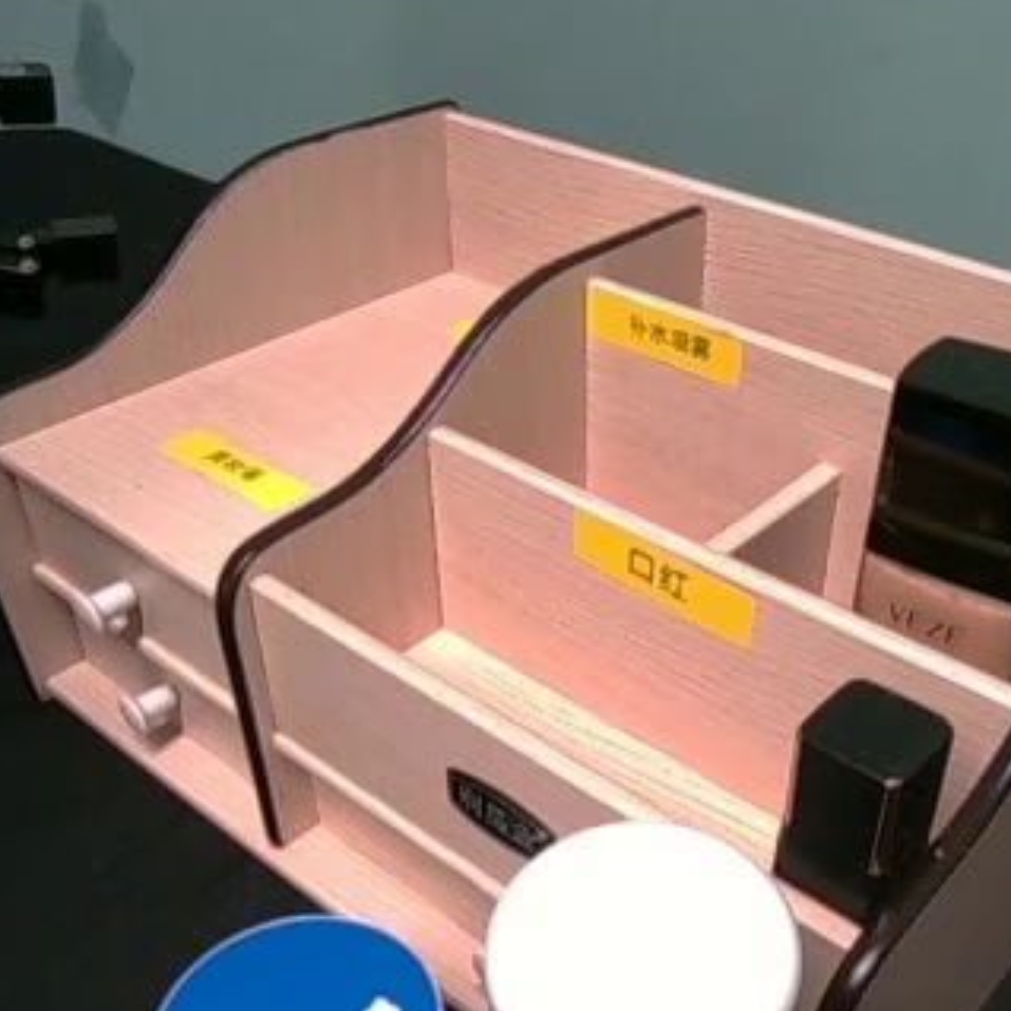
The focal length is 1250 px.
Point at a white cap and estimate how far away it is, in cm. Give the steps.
Pixel: (644, 961)
Edges: (489, 1004), (793, 1004)
Apparent span = 793 − 489 = 304 px
True span ≈ 3.3 cm
Distance from the camera = focal length × true span / apparent span = 1250 × 3.3 / 304 = 13.6 cm
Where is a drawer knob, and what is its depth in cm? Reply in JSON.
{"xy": [153, 708], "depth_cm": 34.1}
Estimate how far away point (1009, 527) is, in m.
0.243
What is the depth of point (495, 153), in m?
0.395
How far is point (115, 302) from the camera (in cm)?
60.8
